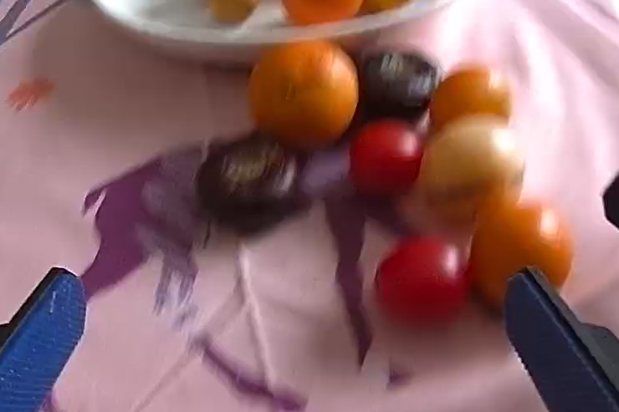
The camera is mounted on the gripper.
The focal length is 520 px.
If a robot used the red tomato at (423, 276)'s position as its estimate of where the large orange at (302, 88) is, which way would that estimate be off in the image, left or right? Return JSON.
Answer:
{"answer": "right"}
If a tape measure were stretched from the large orange at (302, 88) to the red tomato at (423, 276), which way would it unroll in the image, left or right? Return JSON.
Answer:
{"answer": "right"}
